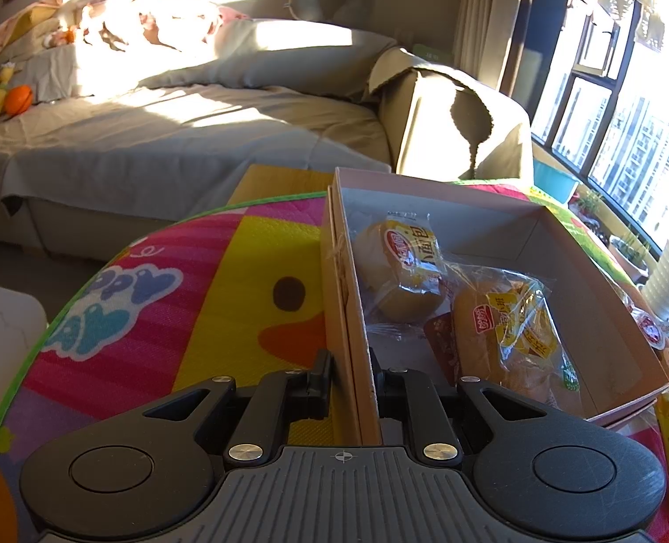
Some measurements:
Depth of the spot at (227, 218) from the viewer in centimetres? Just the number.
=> 27.0
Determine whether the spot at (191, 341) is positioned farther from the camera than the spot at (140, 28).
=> no
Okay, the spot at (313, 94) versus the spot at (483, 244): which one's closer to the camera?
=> spot at (483, 244)
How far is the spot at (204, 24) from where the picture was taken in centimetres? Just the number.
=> 87.3
